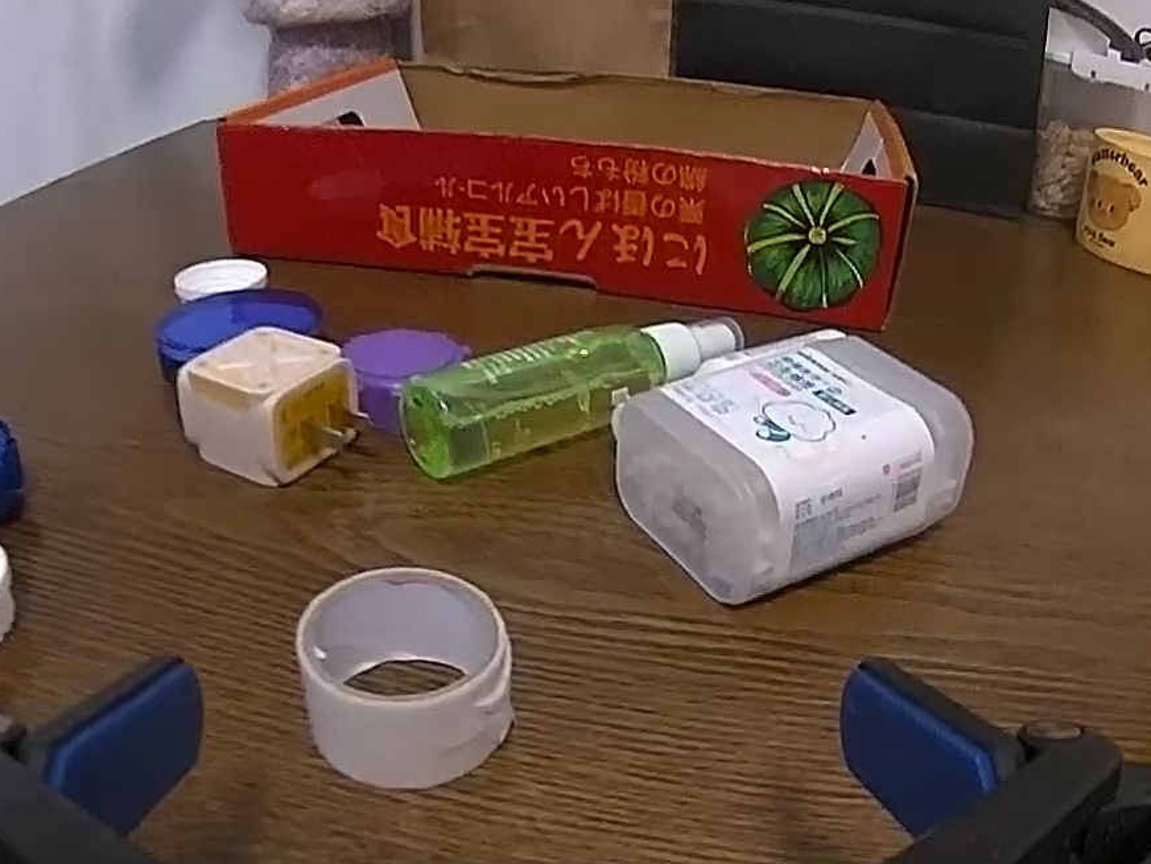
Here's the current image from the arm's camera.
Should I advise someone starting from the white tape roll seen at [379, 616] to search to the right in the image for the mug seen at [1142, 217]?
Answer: yes
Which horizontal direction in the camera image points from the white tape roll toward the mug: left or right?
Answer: right
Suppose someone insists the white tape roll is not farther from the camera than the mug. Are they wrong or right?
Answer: right
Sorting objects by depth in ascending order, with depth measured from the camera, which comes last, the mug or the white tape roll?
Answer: the mug
